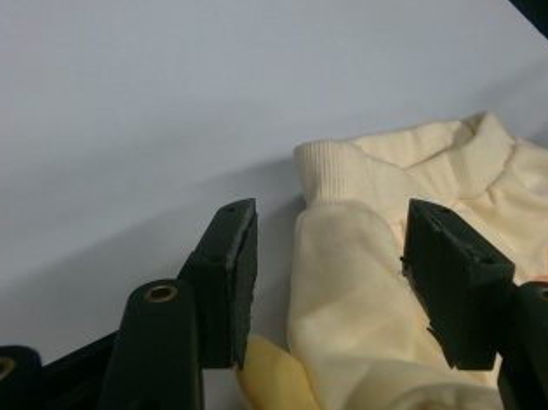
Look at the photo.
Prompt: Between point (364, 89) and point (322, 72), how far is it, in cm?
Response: 3.1

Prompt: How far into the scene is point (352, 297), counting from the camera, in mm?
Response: 102

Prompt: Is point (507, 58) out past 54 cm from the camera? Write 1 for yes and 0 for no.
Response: 0

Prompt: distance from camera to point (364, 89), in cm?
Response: 24.5

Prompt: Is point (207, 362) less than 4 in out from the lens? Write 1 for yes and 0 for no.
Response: 1

